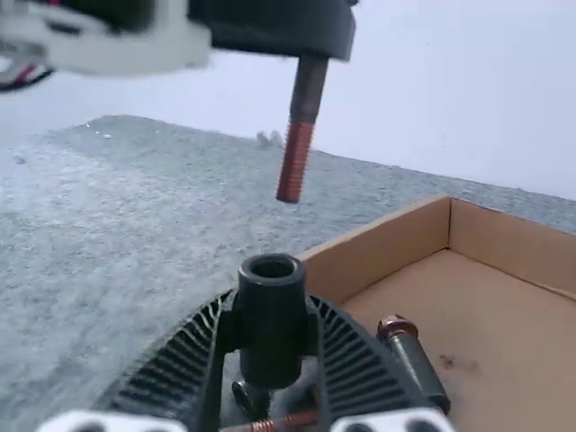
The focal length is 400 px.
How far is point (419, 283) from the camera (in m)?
0.28
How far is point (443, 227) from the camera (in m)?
0.31
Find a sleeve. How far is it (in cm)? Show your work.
Pixel: (271, 315)
Edge pixels: (267, 254), (273, 388)
Apparent size = sqrt((273 - 267)^2 + (388 - 254)^2) = 134 px
Real size: about 4.0 cm
Depth = focal length * real size / apparent size = 400 * 4.0 / 134 = 11.9 cm
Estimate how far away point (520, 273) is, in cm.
27.5
